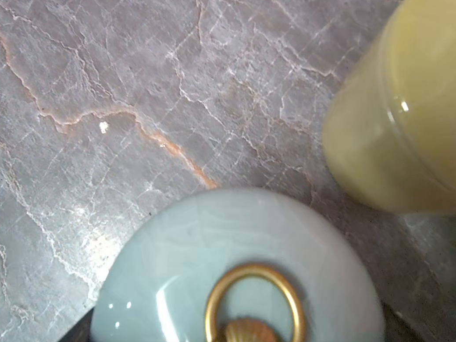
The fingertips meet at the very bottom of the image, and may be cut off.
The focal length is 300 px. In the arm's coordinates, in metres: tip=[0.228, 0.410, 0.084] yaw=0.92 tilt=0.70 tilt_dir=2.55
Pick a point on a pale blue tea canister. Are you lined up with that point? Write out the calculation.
Pale blue tea canister: at (228, 306)
Where the gripper would land if lowered straight down: (235, 323)
Offset right in the picture ≈ 0.000 m
Offset up in the picture ≈ 0.012 m
Picture right, in the arm's axes = (cos(yaw), sin(yaw)) = (cos(0.92), sin(0.92)) = (0.606, 0.796)
Picture up, in the arm's axes = (-sin(yaw), cos(yaw)) = (-0.796, 0.606)
Move = offset right × picture right + offset up × picture up = 0.000 × (0.606, 0.796) + 0.012 × (-0.796, 0.606) = (-0.010, 0.007) m
Target = tip + move = (0.228, 0.410) + (-0.010, 0.007) = (0.218, 0.417) m
Length of the move = √((-0.010)² + 0.007²) = 0.012 m
Lined up (within 0.02 m)? 0.012 < 0.02, so yes
